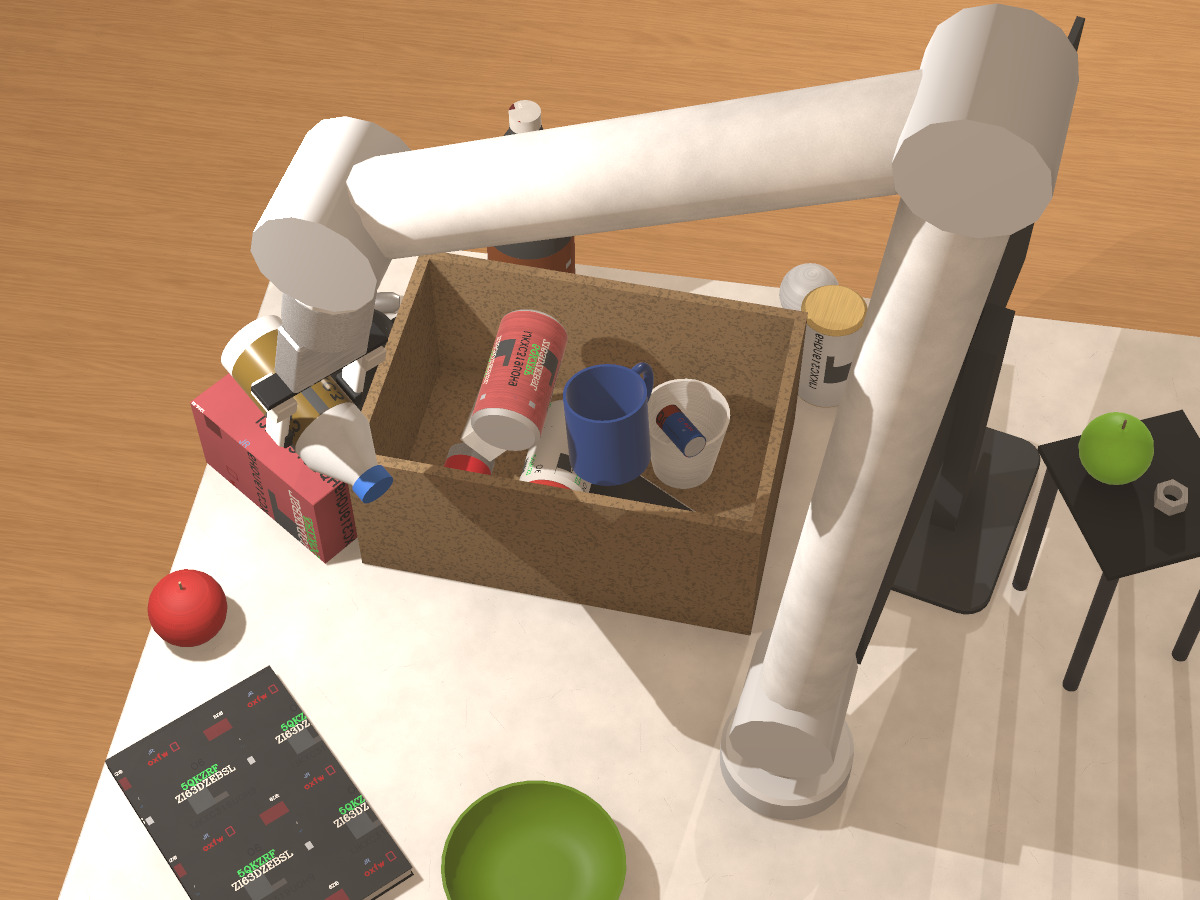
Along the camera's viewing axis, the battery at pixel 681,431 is 1.9 m out.
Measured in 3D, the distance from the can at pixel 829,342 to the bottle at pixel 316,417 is 0.6 m.
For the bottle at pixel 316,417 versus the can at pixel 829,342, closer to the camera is the bottle.
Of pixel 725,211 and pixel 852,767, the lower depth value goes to pixel 725,211.
